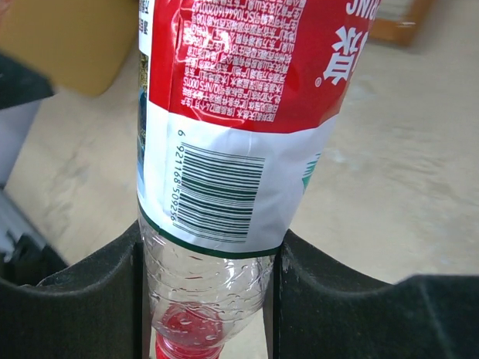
**Question:** Depth to the bottle at (207, 289), please. A rough figure will do.
**Answer:** The depth is 4 in.

